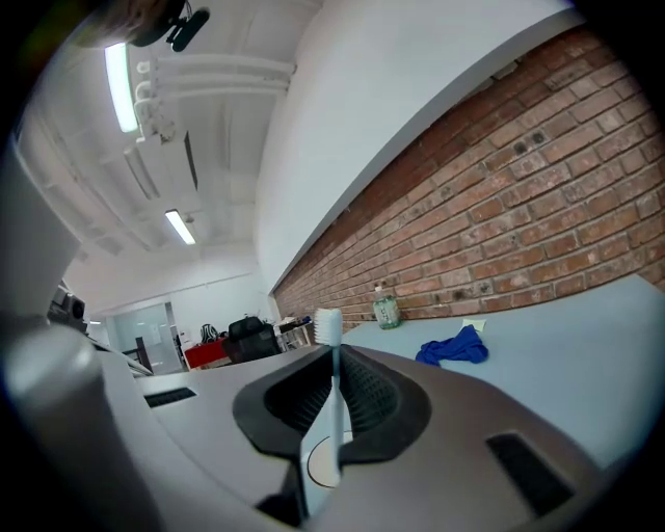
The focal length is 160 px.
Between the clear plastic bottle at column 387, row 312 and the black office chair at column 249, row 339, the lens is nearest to the clear plastic bottle.
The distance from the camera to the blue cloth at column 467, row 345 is 28.5cm.
